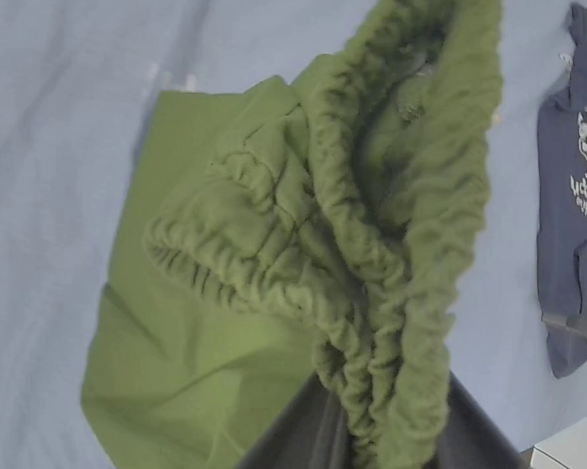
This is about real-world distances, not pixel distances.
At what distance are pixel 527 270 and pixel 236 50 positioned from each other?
41.1 centimetres

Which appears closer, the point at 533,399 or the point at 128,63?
the point at 128,63

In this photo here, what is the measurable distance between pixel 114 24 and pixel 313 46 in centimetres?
17.8

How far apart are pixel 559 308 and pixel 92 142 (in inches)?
21.68

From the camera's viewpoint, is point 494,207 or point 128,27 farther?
point 494,207

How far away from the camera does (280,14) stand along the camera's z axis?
27.7 centimetres

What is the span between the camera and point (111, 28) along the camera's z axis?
24.5 centimetres

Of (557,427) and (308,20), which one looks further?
(557,427)

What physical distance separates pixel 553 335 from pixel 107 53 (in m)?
0.587

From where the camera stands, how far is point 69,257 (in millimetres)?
251

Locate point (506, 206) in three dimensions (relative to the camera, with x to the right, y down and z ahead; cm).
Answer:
(24.9, -2.9, 34.6)

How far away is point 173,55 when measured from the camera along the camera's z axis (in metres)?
0.259

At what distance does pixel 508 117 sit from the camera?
0.342 m

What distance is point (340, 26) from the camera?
290mm

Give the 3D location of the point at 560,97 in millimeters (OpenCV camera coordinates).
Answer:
(371, -191, 353)

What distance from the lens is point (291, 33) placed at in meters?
0.281

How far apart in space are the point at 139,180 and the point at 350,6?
0.257 meters

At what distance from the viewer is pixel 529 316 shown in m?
0.361

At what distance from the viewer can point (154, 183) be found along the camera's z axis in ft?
0.799

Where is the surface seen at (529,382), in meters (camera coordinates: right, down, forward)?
(0.302, 0.214, 0.368)

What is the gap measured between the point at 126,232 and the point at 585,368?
0.638 metres
